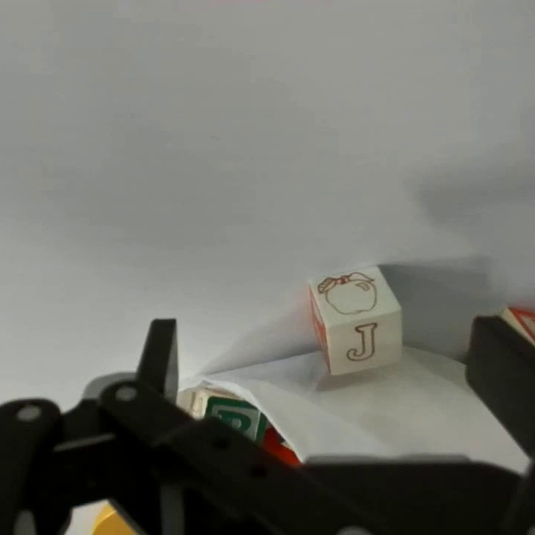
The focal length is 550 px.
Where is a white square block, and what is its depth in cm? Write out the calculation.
Pixel: (357, 309)
Opposite edges: (347, 271), (368, 368)
Apparent size = sqrt((368 - 347)**2 + (368 - 271)**2) = 99 px
Real size ~ 4.1 cm
Depth = focal length * real size / apparent size = 550 * 4.1 / 99 = 22.8 cm
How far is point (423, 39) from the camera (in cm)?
17.7
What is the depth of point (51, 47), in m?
0.166
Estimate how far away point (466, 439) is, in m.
0.212
